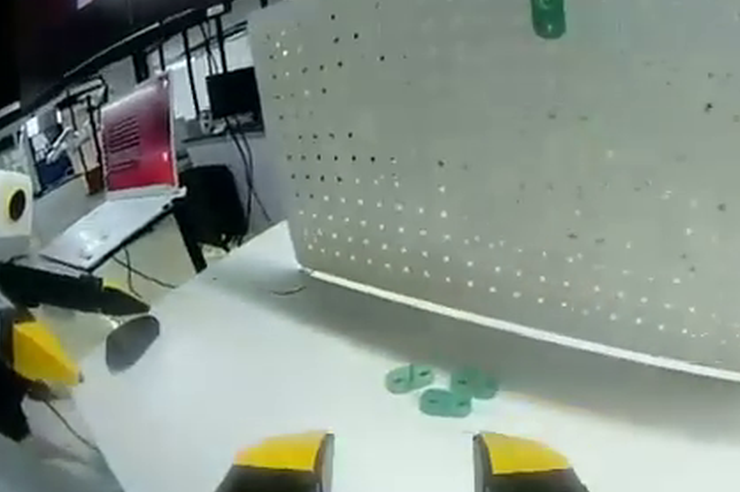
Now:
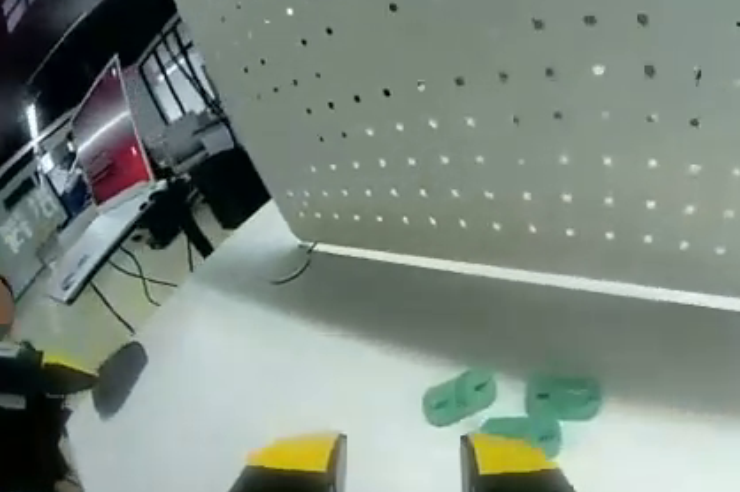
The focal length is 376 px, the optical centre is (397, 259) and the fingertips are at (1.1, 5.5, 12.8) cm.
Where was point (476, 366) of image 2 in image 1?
[422, 363]
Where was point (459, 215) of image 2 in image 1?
[425, 268]
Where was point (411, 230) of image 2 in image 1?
[390, 273]
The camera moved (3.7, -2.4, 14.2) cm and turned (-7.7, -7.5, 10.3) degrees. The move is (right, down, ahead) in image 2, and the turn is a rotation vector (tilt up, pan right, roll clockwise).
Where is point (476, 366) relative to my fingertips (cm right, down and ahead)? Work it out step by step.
Same point in image 1: (422, 363)
Lens distortion: small
Corrected for the turn = (422, 363) rotated by (7.7, 7.5, -10.3) degrees = (484, 302)
Shift in y = 302 − 366 = -64 px
Pixels from centre = 302 − 259 = 43 px
Depth = (focal length × move down − pixels from centre × move ahead) / shift = (376 × (-2.4) − 43 × 14.2) / (-64) = (-902.4 − 610.6) / (-64) = -1513 / (-64) = 23.6 cm
Right of the camera ≈ 5.2 cm
Down from the camera ≈ 7.0 cm
From the fingertips = (right, down, depth) − fingertips = (5.2, 7.0, 23.6) − (1.1, 5.5, 12.8) = (4.1, 1.5, 10.8) cm
Is that point where the fingertips would close? no
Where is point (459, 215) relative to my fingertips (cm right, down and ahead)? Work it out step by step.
Same point in image 1: (425, 268)
Lens distortion: small
Corrected for the turn = (425, 268) rotated by (7.7, 7.5, -10.3) degrees = (472, 207)
Shift in x = 472 − 459 = 13 px
Pixels from centre = 472 − 397 = 75 px
Depth = (focal length × move right − pixels from centre × move ahead) / shift = (376 × 3.7 − 75 × 14.2) / 13 = (1391.2 − 1065) / 13 = 326.2 / 13 = 25.1 cm
Right of the camera = (x − centre x) × depth / focal length = (459 − 397) × 25.1 / 376 = 4.1 cm
Down from the camera = (y − centre y) × depth / focal length = (215 − 259) × 25.1 / 376 = -2.9 cm
From the fingertips = (right, down, depth) − fingertips = (4.1, -2.9, 25.1) − (1.1, 5.5, 12.8) = (3.0, -8.4, 12.3) cm
Is that point where the fingertips would close? no
